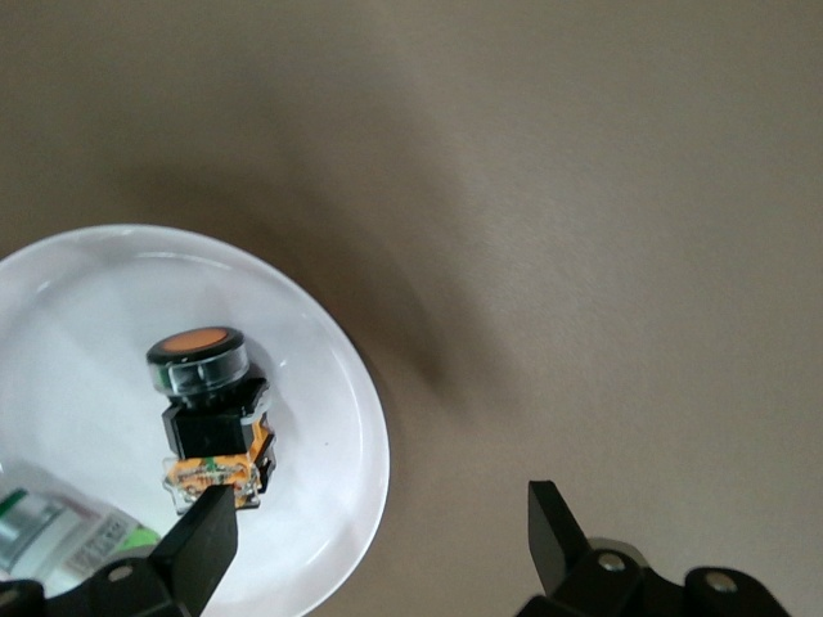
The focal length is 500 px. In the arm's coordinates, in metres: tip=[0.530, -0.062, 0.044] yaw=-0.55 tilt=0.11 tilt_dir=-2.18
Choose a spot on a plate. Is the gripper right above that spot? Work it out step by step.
Plate: at (328, 423)
Spot straight below the gripper: (386, 441)
Offset right in the image ≈ -0.026 m
Offset up in the image ≈ 0.000 m
Image right, in the arm's axes = (cos(yaw), sin(yaw)) = (cos(-0.55), sin(-0.55)) = (0.853, -0.523)
Image up, in the arm's axes = (-sin(yaw), cos(yaw)) = (0.523, 0.853)
Move = offset right × image right + offset up × image up = -0.026 × (0.853, -0.523) + 0.000 × (0.523, 0.853) = (-0.022, 0.014) m
Target = tip + move = (0.530, -0.062) + (-0.022, 0.014) = (0.508, -0.048) m
Length of the move = √((-0.022)² + 0.014²) = 0.026 m
Lined up (within 0.02 m)? 0.026 ≥ 0.02, so no
